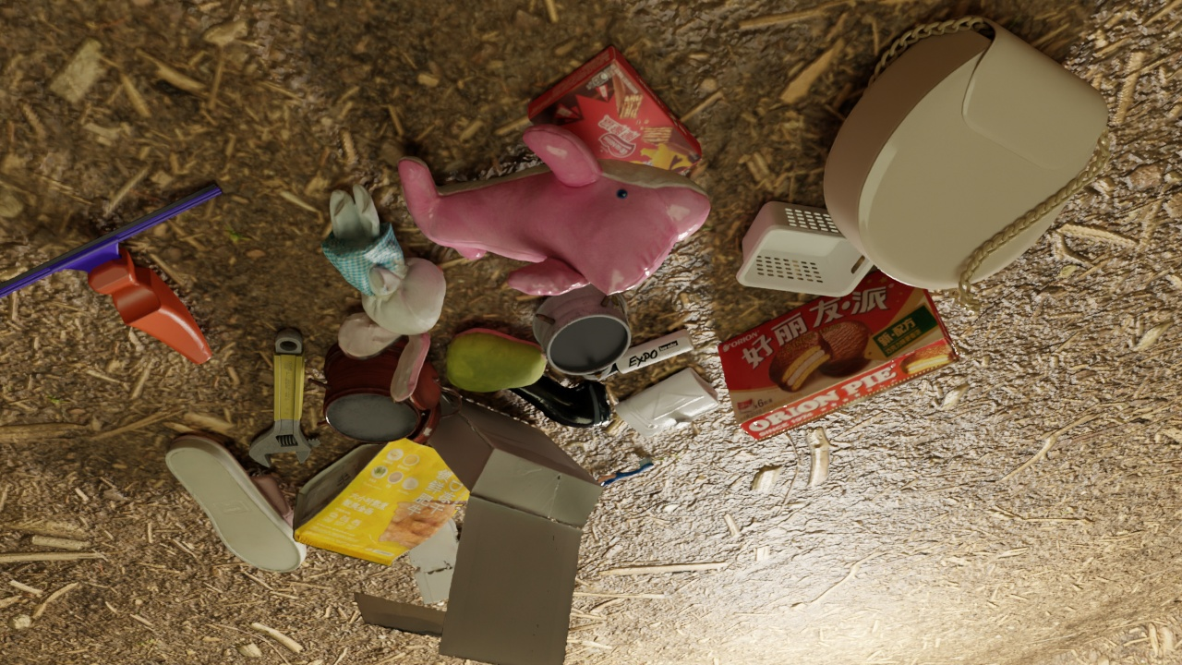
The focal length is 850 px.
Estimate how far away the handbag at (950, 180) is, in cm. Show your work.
Opposite edges: (1038, 50), (888, 276)
Actual size ≈ 22.9 cm
Apparent size = √((1038 − 888)² + (276 − 50)²) = 271 px
Depth = focal length × actual size / apparent size = 850 × 22.9 / 271 = 71.8 cm
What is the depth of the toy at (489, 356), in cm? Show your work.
Opposite edges: (445, 359), (546, 359)
Actual size ≈ 11.0 cm
Apparent size = 546 − 445 = 101 px
Depth = focal length × actual size / apparent size = 850 × 11.0 / 101 = 92.6 cm
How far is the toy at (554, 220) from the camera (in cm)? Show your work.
Opposite edges: (398, 161), (660, 265)
Actual size ≈ 23.6 cm
Apparent size = √((660 − 398)² + (265 − 161)²) = 282 px
Depth = focal length × actual size / apparent size = 850 × 23.6 / 282 = 71.1 cm
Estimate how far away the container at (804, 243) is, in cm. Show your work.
Opposite edges: (741, 247), (871, 262)
Actual size ≈ 12.9 cm
Apparent size = √((871 − 741)² + (262 − 247)²) = 131 px
Depth = focal length × actual size / apparent size = 850 × 12.9 / 131 = 83.7 cm
